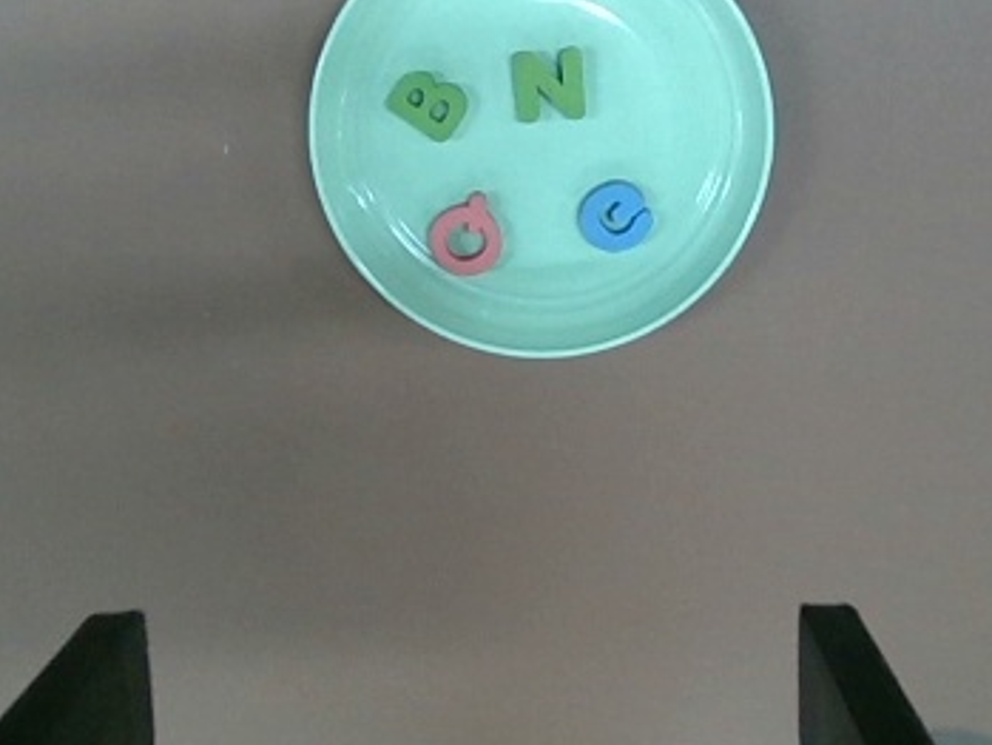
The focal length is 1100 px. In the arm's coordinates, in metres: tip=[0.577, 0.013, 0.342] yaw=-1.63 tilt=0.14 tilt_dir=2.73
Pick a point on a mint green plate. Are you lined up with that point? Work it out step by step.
Mint green plate: pixel (561, 15)
Spot straight below the gripper: (551, 171)
Gap right in the picture ≈ 0.005 m
Gap up in the picture ≈ 0.069 m
Picture right, in the arm's axes = (cos(yaw), sin(yaw)) = (cos(-1.63), sin(-1.63)) = (-0.059, -0.998)
Picture up, in the arm's axes = (-sin(yaw), cos(yaw)) = (0.998, -0.059)
Move = gap right × picture right + gap up × picture up = 0.005 × (-0.059, -0.998) + 0.069 × (0.998, -0.059) = (0.069, -0.009) m
New position = tip + move = (0.577, 0.013) + (0.069, -0.009) = (0.646, 0.004) m
Distance to move = √(0.069² + (-0.009)²) = 0.070 m
Lined up (within 0.02 m)? 0.070 ≥ 0.02, so no
